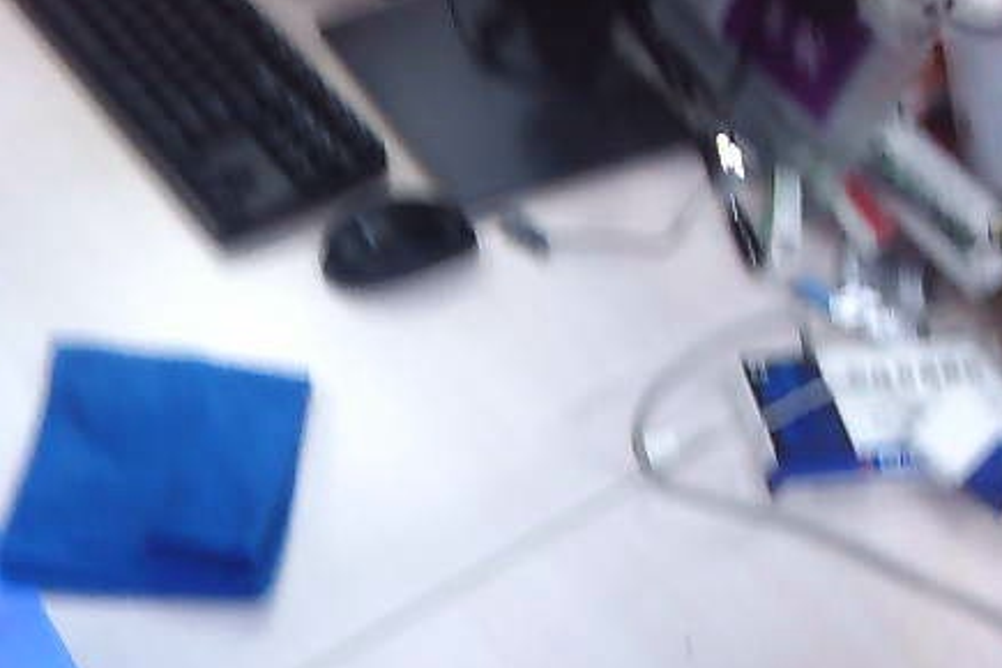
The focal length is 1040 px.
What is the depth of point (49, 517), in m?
0.569
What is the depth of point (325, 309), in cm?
68.7
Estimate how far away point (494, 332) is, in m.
0.697
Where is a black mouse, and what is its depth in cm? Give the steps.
Location: (381, 245)
Edge pixels: (322, 262), (464, 215)
Span in pixels = √((464 − 322)² + (262 − 215)²) = 150 px
Real span ≈ 10.6 cm
Depth = focal length × real span / span in pixels = 1040 × 10.6 / 150 = 73.5 cm
